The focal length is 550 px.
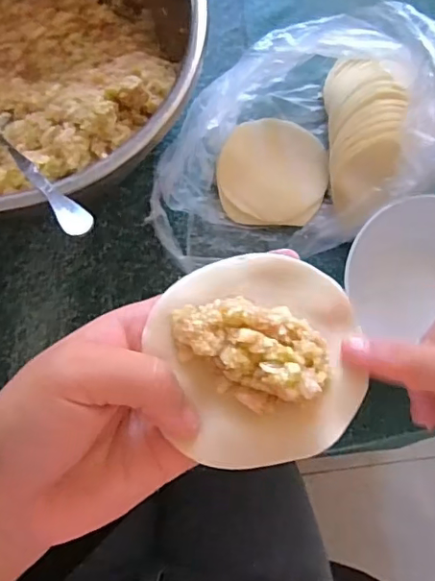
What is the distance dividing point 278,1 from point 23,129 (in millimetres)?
249

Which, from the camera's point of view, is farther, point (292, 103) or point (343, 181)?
point (292, 103)

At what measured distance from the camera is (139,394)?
19.2 cm

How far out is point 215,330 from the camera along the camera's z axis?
0.204m

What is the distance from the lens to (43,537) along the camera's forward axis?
211 mm

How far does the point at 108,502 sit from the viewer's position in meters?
0.209

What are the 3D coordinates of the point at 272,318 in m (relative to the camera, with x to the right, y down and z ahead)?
(0.020, 0.010, 0.201)

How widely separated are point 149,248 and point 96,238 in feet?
0.128

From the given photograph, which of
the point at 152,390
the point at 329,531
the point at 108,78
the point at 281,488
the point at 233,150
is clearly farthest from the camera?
the point at 329,531

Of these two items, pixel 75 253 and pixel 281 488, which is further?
pixel 281 488

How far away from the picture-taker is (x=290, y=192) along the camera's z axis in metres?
0.408

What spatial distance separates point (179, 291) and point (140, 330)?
2.2 cm

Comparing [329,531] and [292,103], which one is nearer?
[292,103]

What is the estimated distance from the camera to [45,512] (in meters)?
0.206

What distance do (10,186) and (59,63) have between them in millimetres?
136

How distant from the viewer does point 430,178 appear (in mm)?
370

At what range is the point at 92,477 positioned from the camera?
0.673 feet

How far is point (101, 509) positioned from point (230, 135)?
28.3 cm

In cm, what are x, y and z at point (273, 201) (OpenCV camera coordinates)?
(4.3, -6.8, 41.0)

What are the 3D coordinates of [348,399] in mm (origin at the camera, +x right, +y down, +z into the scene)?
(49, 41, 202)

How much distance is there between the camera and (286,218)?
1.352ft

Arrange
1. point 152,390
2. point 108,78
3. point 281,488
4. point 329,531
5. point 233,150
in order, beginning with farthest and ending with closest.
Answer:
point 329,531 > point 281,488 > point 233,150 > point 108,78 > point 152,390

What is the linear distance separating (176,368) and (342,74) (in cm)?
30.8
